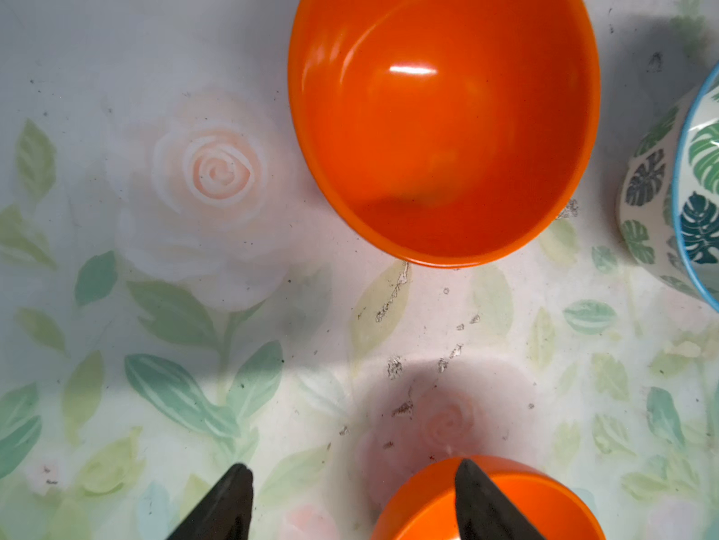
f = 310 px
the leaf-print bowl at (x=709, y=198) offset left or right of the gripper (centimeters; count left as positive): -20.6
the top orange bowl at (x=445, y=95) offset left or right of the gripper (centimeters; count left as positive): -4.5
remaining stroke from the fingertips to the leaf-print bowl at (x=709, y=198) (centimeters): 11.8
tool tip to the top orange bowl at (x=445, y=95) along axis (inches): 4.4
